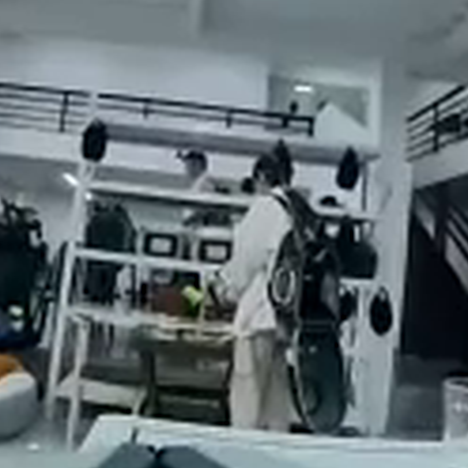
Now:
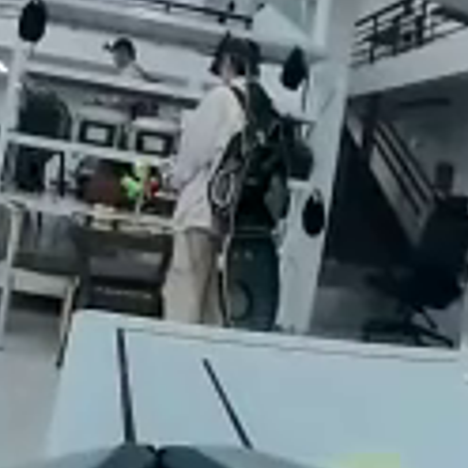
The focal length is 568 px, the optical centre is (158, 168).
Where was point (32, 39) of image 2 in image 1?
[94, 158]
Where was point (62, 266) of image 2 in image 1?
[130, 376]
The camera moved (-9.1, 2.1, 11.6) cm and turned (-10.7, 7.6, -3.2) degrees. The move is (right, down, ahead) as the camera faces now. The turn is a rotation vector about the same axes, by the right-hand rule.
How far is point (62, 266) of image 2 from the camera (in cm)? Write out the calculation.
Same point in image 1: (130, 376)
Lens distortion: too large to triangulate
Depth by eye ≈ 274.1 cm
